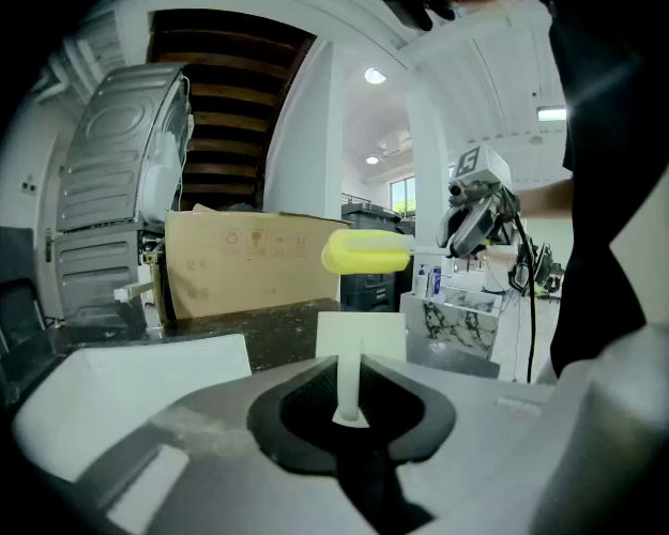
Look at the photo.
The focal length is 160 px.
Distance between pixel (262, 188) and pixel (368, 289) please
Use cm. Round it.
206 cm
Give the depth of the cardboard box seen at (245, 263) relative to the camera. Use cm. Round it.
39 cm
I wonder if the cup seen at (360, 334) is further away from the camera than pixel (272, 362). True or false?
False
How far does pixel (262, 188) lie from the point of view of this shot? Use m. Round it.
2.10 m
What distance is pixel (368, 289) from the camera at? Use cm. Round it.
108 cm
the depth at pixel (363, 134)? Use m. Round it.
2.84 m
